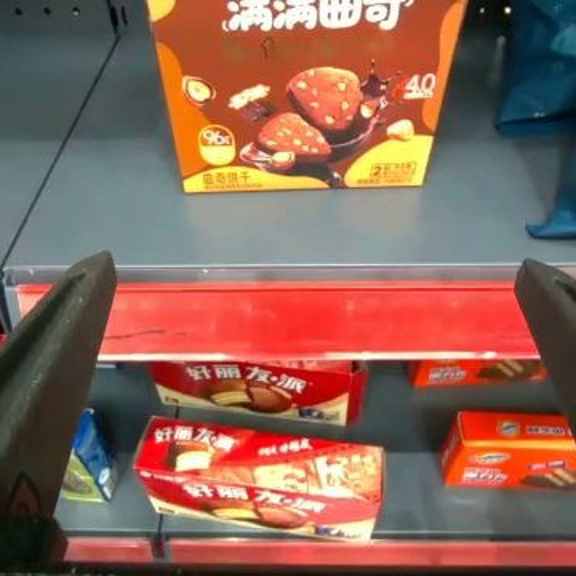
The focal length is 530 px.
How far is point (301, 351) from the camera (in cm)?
26.1
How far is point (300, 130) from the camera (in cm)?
26.5
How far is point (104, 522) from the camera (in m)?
0.562
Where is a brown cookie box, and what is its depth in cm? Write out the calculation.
Position in the image: (309, 88)
Opposite edges: (167, 96), (444, 96)
Size in the image = 444 - 167 = 277 px
Real size: about 13.3 cm
Depth = focal length * real size / size in the image = 530 * 13.3 / 277 = 25.4 cm
